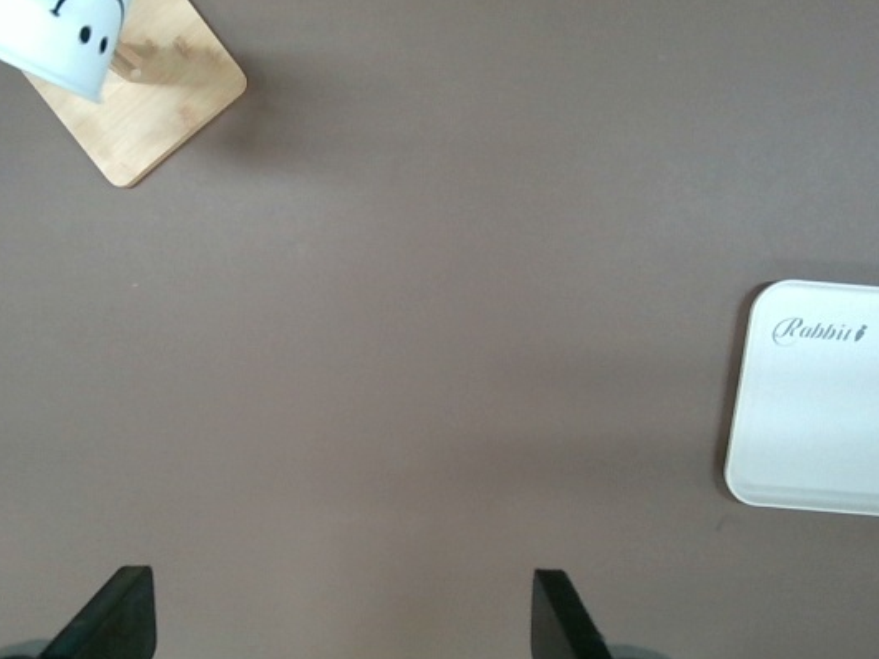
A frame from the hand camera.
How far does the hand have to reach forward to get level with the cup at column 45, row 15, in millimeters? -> 189
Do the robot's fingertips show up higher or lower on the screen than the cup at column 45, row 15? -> lower
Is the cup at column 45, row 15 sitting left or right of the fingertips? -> left
